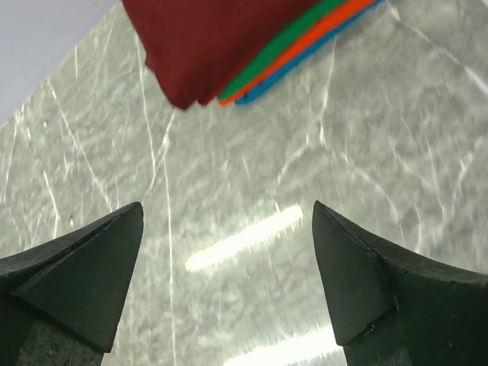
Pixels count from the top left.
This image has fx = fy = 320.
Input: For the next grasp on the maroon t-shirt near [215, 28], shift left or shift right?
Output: left
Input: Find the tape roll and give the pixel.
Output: not in this picture
